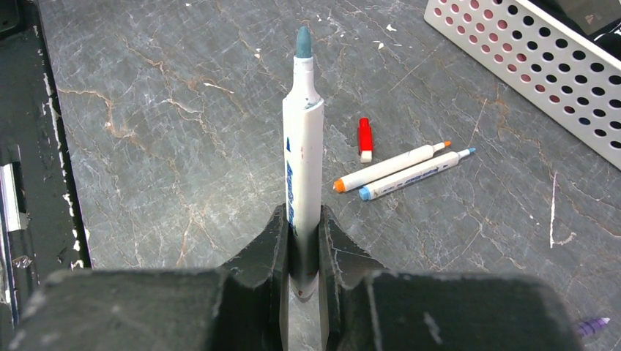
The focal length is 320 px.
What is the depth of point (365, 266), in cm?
7.9
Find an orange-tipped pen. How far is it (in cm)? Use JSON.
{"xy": [391, 167], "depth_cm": 27.7}
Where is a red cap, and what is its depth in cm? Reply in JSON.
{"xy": [364, 139], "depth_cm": 28.2}
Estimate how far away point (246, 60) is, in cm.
32.8
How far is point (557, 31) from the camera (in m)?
0.229
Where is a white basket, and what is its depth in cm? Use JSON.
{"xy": [512, 66], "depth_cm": 28.7}
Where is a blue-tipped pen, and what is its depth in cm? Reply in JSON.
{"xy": [414, 175], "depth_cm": 27.3}
